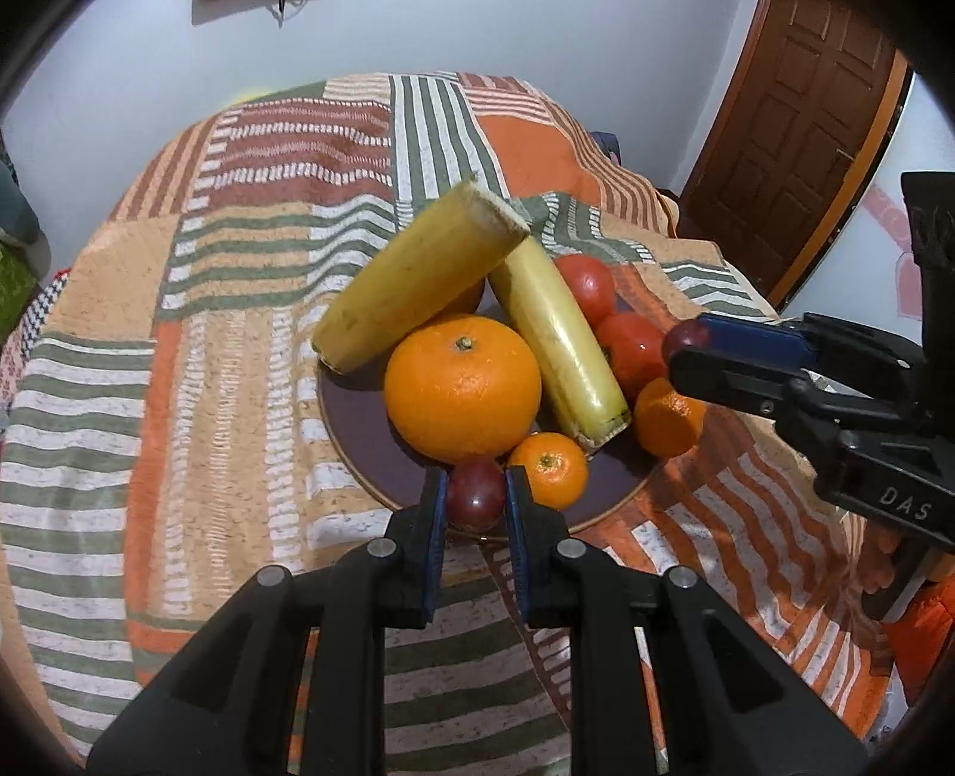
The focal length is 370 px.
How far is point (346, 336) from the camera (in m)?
0.150
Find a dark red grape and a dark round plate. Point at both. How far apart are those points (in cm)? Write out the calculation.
Dark red grape: pixel (476, 483), depth ~ 11.1 cm
Dark round plate: pixel (363, 434), depth ~ 16.0 cm
Difference across the image ~ 5.2 cm
Depth difference = 16.0 - 11.1 = 4.9 cm
Distance = sqrt(difference across the image**2 + depth difference**2) = sqrt(5.2**2 + 4.9**2) = 7.1 cm
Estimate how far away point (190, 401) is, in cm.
16.6
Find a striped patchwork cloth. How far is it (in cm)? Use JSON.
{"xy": [171, 459], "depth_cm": 14.4}
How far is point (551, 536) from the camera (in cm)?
8.4
